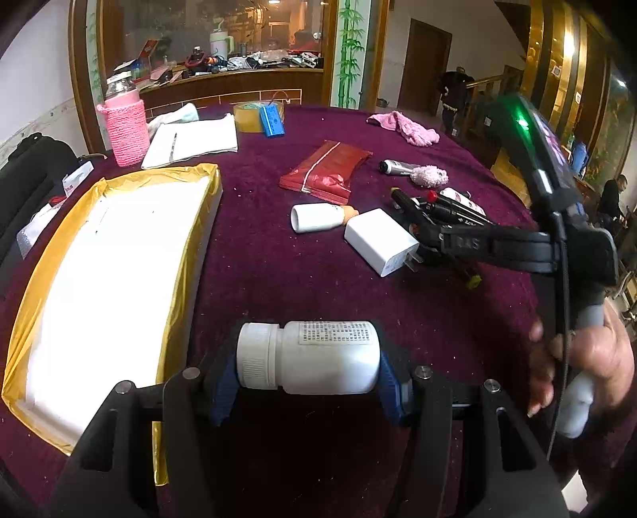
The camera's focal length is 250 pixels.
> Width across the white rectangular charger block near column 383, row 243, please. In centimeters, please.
6.2 cm
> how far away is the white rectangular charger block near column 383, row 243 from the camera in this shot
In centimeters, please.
20.3 cm
